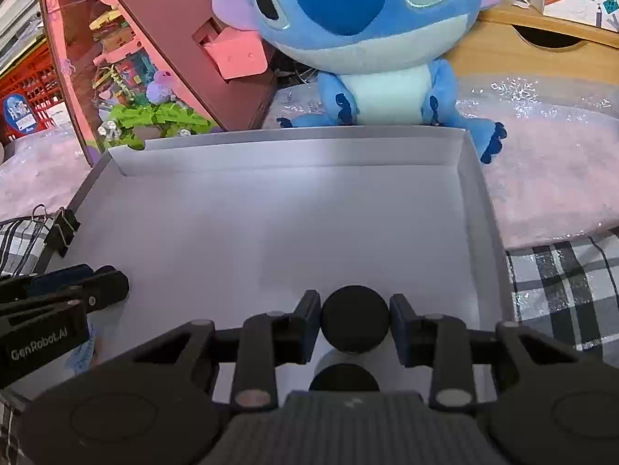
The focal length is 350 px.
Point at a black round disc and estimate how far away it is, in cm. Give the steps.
Pixel: (354, 315)
Opposite edges: (355, 285), (355, 352)
Size in pixels = 352 − 285 = 67 px
Actual size ≈ 3.2 cm
Distance = focal length × actual size ÷ size in pixels = 350 × 3.2 ÷ 67 = 16.7 cm
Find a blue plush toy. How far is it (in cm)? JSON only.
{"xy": [364, 2], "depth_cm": 15.2}
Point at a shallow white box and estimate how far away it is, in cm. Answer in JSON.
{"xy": [221, 228], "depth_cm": 21.6}
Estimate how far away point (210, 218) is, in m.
0.221
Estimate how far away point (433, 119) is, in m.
0.219
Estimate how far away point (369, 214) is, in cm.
21.3
